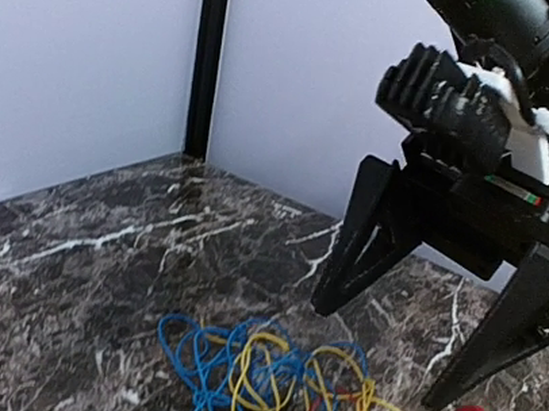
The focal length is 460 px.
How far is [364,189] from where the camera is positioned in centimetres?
22.4

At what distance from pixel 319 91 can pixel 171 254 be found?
0.348m

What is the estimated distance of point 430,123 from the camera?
0.134 metres

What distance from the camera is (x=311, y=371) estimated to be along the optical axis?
34.6 centimetres

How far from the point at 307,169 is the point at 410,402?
440 millimetres

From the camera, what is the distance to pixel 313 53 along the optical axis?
65.9cm

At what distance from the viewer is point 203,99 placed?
30.24 inches

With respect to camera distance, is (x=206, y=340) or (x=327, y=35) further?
(x=327, y=35)

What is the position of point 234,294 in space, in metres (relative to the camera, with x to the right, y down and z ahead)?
(-0.036, 0.081, 0.420)

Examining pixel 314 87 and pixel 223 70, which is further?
pixel 223 70

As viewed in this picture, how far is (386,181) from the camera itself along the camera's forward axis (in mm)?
218

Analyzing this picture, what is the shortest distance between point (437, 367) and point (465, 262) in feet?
0.607

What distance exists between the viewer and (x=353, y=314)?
42.7 centimetres

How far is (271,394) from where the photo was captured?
314mm

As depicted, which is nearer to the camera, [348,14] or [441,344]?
[441,344]

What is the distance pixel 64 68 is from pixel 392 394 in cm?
52.7

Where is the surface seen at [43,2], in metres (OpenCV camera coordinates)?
(-0.270, -0.249, 0.473)

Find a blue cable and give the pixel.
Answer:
(208, 363)
